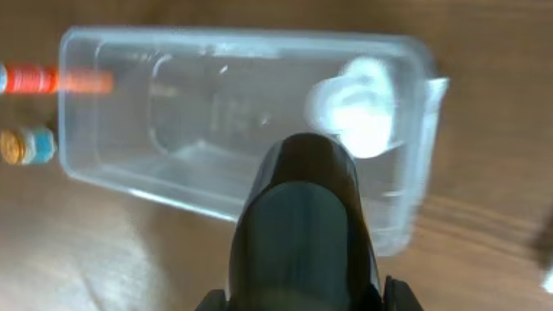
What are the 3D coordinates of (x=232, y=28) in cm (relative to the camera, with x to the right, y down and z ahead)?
(-4.1, -12.0, 43.9)

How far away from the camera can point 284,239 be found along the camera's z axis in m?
0.09

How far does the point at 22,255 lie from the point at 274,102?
464 millimetres

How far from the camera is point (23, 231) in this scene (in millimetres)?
649

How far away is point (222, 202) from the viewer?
359 millimetres

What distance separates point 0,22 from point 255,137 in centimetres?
42.6

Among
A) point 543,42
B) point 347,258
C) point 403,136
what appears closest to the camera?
point 347,258

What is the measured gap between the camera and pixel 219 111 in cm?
45.6

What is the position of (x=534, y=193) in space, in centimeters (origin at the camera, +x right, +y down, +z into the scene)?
(18.3, 2.7, 32.9)

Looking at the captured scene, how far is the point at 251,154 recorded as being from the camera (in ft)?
1.46

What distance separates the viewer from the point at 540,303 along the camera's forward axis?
0.34m

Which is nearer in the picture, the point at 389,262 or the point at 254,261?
the point at 254,261

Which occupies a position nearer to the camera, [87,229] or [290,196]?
[290,196]

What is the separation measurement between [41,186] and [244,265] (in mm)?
609

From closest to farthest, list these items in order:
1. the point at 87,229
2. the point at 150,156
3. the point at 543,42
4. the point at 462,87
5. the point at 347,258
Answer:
the point at 347,258, the point at 543,42, the point at 462,87, the point at 150,156, the point at 87,229

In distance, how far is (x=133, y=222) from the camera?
538 mm

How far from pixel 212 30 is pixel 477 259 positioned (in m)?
0.31

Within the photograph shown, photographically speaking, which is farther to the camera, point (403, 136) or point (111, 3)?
point (111, 3)

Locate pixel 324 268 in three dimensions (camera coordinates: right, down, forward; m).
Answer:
(0.009, 0.020, 0.084)

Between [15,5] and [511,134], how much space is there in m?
0.60

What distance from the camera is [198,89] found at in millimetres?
467

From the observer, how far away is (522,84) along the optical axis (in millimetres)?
325
